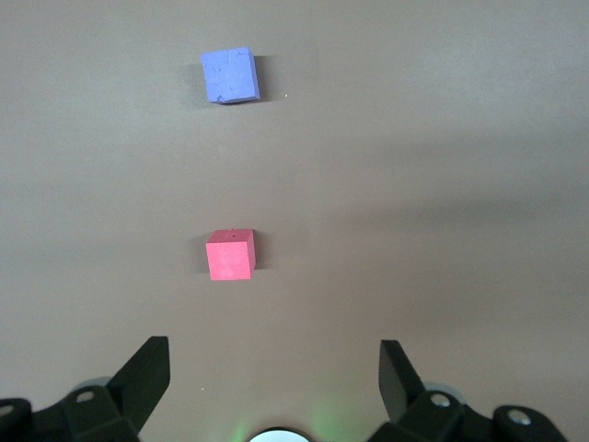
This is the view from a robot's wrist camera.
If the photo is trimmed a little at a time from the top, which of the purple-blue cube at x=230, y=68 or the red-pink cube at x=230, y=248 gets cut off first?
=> the purple-blue cube
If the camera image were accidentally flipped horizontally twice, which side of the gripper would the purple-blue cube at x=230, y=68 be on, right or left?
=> left
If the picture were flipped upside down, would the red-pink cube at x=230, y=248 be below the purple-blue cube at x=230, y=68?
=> no
